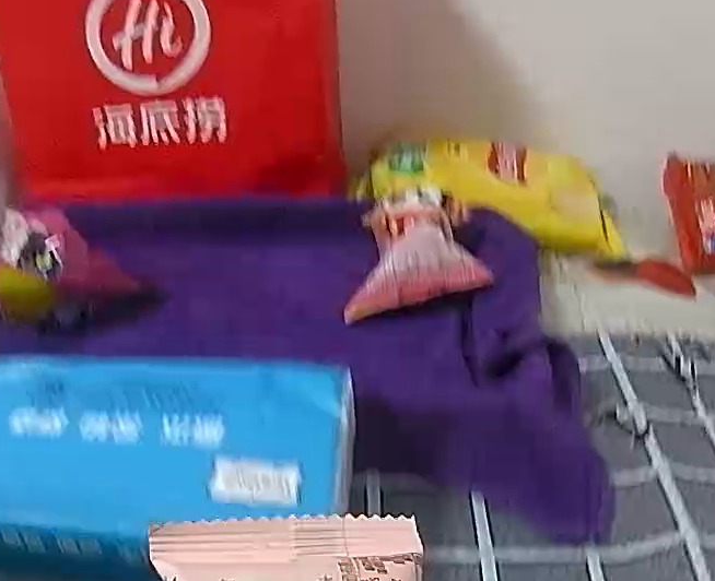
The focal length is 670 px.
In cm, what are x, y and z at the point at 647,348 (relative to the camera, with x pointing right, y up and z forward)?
(15.9, -2.6, 34.5)

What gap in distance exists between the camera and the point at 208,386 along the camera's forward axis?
22.9cm

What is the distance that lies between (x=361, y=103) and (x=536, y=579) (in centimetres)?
40.7

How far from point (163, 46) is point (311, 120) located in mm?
107

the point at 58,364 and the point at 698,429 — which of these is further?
the point at 698,429

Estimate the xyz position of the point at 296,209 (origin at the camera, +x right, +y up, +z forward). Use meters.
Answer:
(-0.038, 0.054, 0.437)

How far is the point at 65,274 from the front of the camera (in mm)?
333

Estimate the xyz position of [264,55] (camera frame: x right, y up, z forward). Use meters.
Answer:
(-0.055, 0.149, 0.402)

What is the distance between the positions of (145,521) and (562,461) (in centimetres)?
15.9

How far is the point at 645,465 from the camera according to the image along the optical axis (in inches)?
10.71

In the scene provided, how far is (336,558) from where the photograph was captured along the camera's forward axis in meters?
0.113

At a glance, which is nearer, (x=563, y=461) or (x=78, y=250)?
(x=563, y=461)

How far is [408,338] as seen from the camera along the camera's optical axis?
0.349 m

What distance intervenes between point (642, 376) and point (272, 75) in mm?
276

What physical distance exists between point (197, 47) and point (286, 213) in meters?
0.125

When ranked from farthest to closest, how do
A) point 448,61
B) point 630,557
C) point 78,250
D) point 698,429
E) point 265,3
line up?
point 448,61 > point 265,3 > point 78,250 > point 698,429 > point 630,557

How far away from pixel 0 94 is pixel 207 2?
0.703 ft

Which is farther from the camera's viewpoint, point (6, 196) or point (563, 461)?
point (6, 196)

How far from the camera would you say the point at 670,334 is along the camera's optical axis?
0.354m

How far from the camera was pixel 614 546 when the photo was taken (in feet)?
0.777

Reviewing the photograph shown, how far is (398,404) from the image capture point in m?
0.258

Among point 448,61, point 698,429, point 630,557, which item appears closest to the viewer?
point 630,557

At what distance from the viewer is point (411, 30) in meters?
0.508
